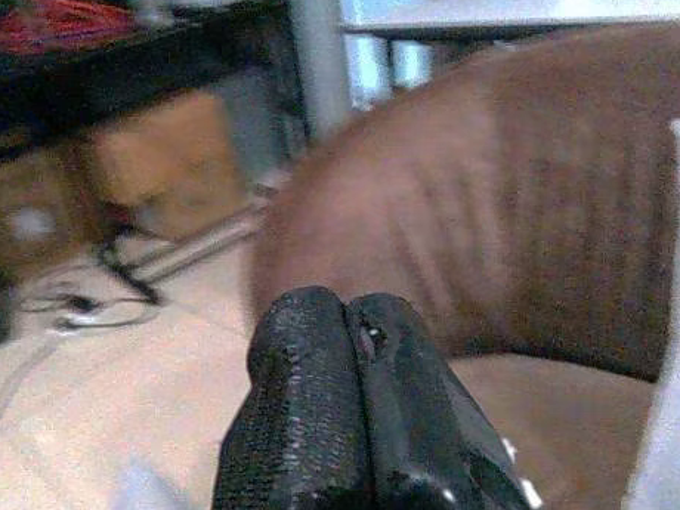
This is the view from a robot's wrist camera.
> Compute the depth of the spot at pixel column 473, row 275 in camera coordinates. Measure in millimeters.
It's about 767 millimeters away.
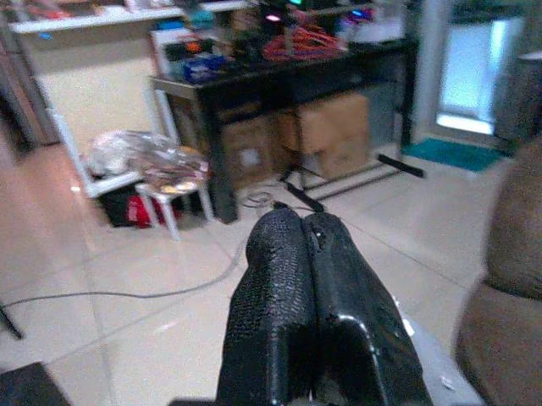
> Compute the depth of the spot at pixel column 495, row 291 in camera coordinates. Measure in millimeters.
It's about 707 millimeters away.
